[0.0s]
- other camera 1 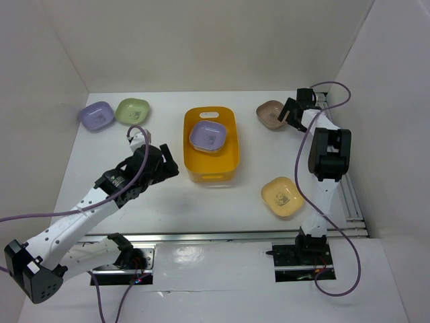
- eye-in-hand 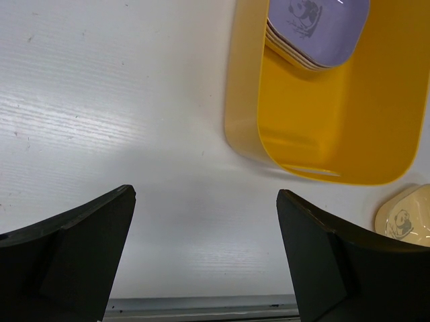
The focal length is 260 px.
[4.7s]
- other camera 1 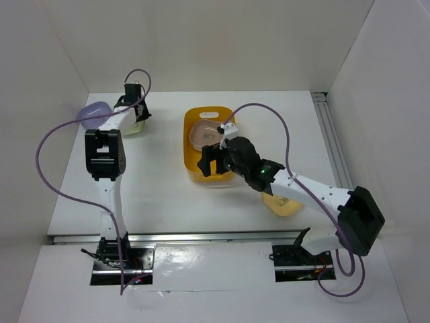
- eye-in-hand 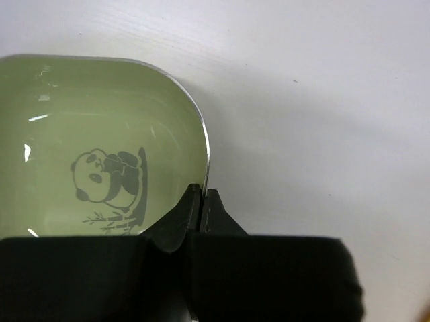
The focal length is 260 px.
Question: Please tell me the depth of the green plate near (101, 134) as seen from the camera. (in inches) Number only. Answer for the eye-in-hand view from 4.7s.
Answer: 7

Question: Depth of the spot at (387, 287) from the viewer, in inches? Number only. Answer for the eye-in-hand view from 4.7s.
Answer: 8

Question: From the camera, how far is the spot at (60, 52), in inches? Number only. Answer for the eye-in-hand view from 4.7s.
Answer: 6

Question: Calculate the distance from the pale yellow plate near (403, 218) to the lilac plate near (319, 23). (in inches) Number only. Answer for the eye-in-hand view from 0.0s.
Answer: 14

